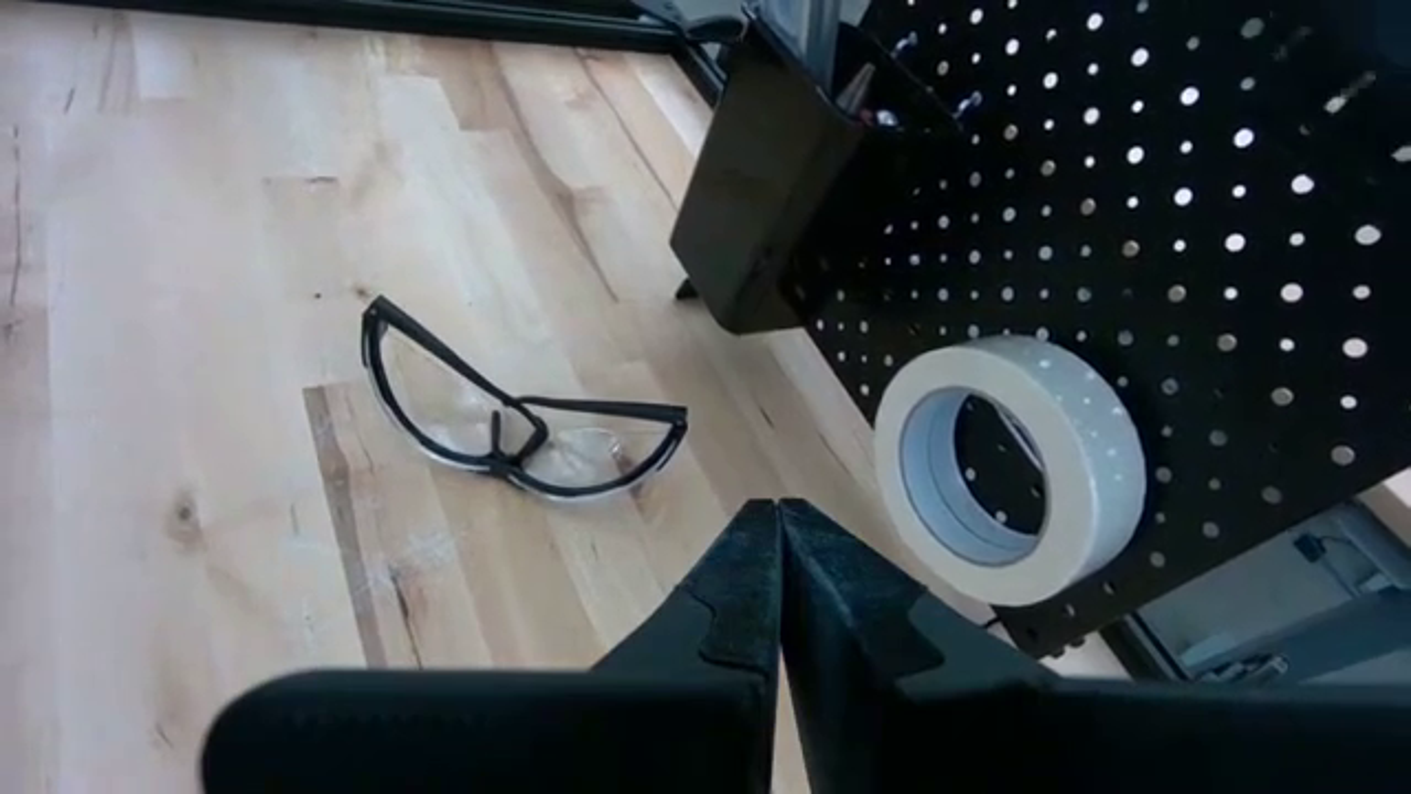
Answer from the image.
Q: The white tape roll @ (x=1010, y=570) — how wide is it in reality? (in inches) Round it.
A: 5 inches.
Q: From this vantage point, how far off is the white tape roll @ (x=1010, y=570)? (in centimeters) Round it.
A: 30 centimeters.
